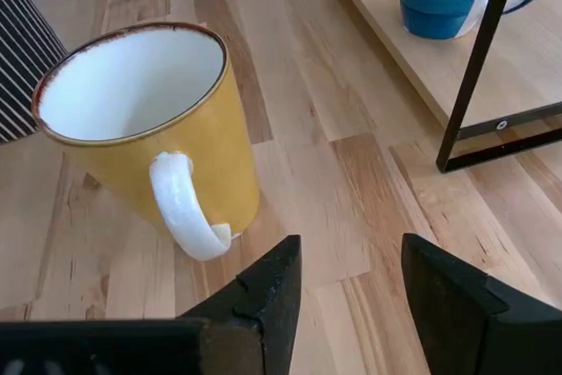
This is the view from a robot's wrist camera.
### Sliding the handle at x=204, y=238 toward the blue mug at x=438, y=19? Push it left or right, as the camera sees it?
Right.

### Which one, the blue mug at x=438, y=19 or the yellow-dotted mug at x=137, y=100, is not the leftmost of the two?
The blue mug.

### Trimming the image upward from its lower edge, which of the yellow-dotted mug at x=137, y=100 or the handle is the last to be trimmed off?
The yellow-dotted mug.

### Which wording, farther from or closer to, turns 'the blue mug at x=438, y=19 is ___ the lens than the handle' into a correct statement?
Farther from.

